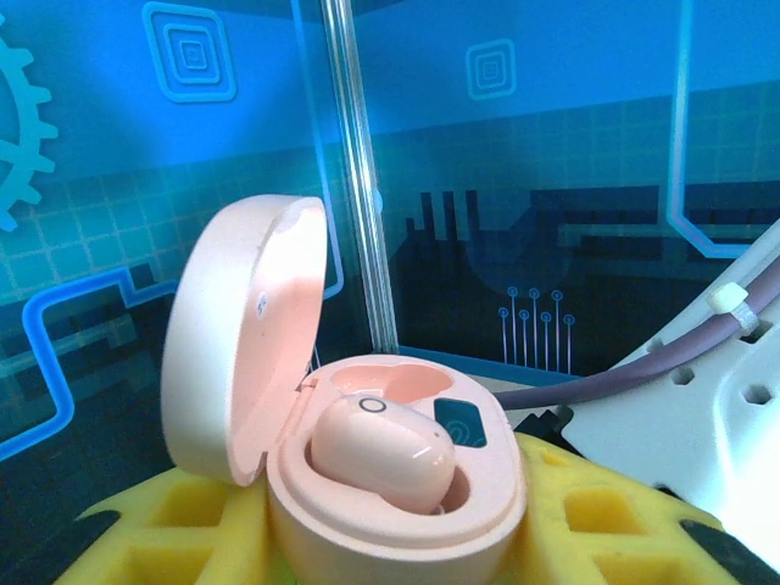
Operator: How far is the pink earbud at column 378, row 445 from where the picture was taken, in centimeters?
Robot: Its depth is about 6.7 centimeters.
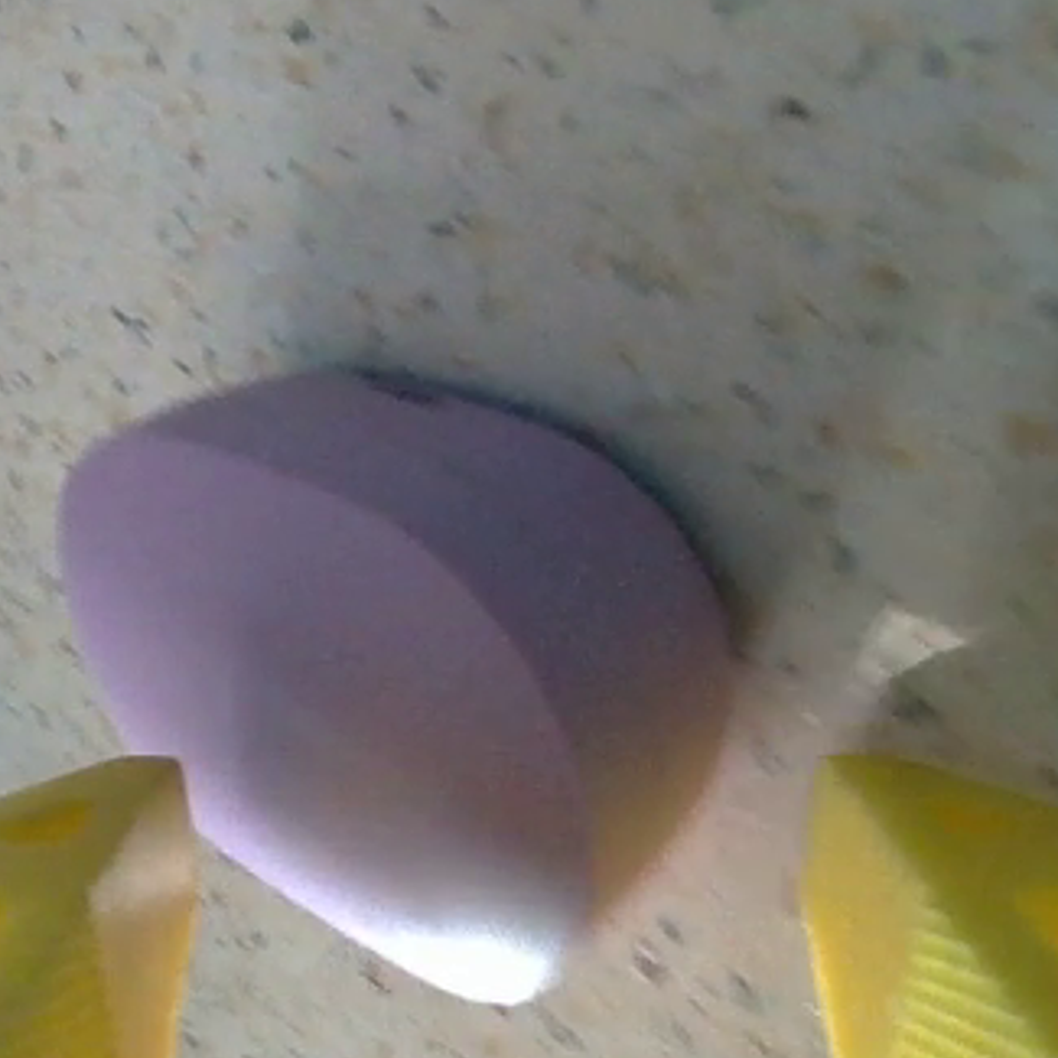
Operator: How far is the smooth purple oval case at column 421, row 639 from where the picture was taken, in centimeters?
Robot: Its depth is about 8.9 centimeters.
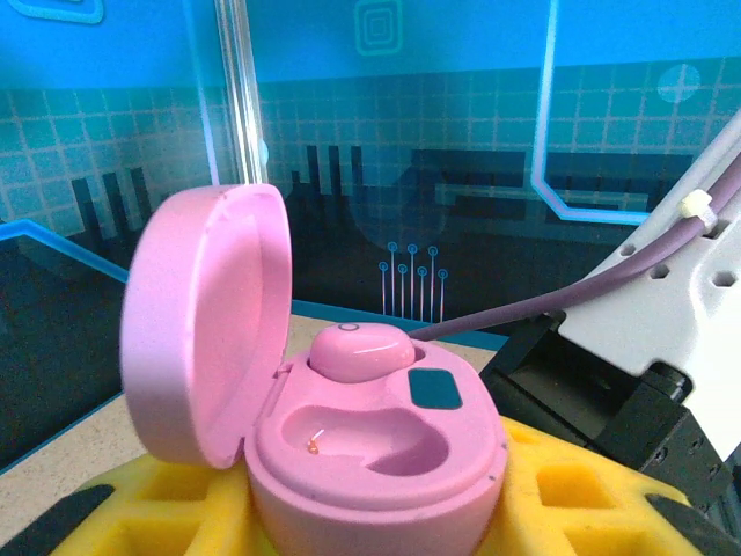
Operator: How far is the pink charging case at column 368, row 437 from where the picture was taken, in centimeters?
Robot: Its depth is about 6.8 centimeters.
